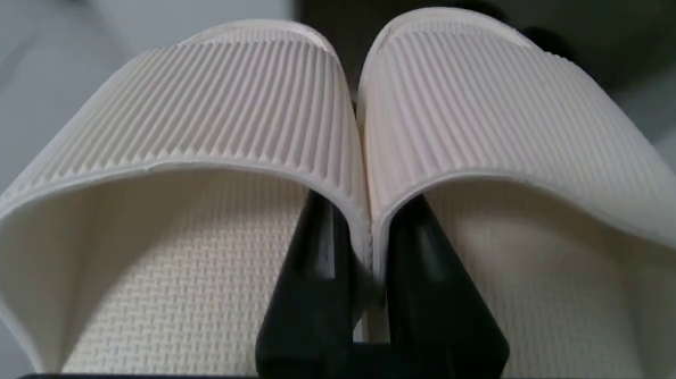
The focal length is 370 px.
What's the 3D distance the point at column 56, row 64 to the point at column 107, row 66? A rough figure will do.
6 inches
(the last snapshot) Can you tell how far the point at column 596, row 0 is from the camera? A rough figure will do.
18 inches
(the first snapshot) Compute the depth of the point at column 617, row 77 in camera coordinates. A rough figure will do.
17 inches
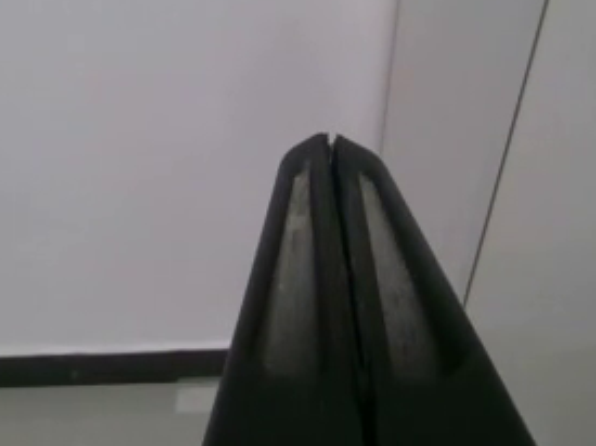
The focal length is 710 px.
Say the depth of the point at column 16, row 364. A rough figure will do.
45 inches
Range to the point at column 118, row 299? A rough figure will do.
42 inches
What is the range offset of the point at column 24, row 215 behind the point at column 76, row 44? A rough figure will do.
7 inches
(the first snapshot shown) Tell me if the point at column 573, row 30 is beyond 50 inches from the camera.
no
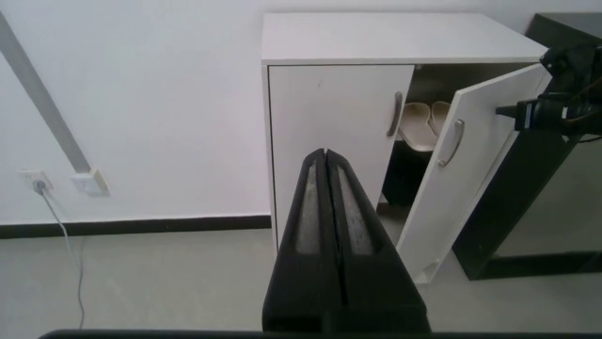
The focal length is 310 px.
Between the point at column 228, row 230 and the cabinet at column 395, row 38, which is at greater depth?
the point at column 228, row 230
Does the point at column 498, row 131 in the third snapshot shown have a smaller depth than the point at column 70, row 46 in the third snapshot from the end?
yes
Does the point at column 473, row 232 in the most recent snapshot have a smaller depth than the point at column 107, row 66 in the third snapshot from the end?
no
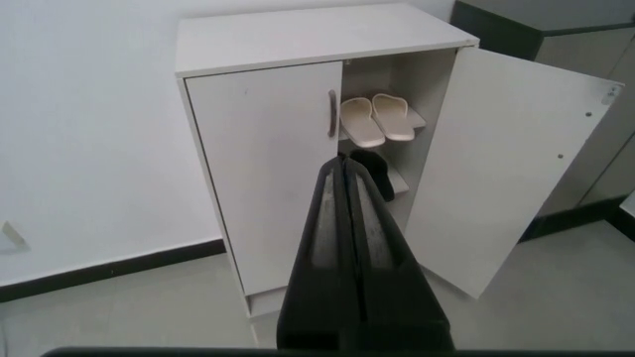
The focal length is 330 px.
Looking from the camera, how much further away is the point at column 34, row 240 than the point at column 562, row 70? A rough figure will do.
18 inches
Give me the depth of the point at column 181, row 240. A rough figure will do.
48 inches
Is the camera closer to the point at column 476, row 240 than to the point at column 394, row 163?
yes
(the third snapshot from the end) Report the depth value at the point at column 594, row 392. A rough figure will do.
28 inches
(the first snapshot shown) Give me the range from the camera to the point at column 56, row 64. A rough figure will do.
40 inches
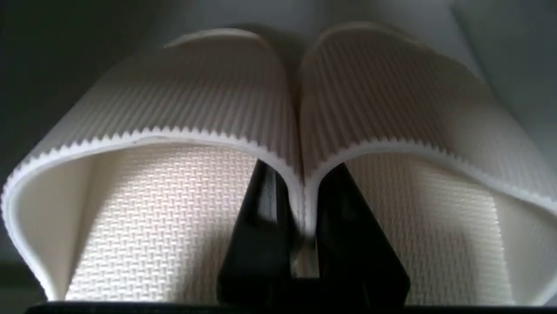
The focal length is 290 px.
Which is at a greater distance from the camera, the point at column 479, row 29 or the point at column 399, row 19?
the point at column 399, row 19
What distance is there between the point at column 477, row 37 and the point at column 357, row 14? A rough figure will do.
4 inches
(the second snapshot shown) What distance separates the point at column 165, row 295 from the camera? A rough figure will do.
42 inches
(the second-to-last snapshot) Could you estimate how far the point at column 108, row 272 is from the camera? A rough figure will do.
47 inches
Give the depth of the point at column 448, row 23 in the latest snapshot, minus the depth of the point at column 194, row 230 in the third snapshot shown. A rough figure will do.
-43 inches
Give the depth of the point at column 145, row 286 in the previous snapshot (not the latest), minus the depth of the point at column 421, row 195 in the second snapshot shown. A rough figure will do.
21 inches
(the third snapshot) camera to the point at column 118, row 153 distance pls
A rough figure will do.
42 inches
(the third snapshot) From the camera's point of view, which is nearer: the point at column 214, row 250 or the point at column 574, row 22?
the point at column 574, row 22
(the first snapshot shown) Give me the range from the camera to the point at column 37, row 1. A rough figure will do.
44 inches
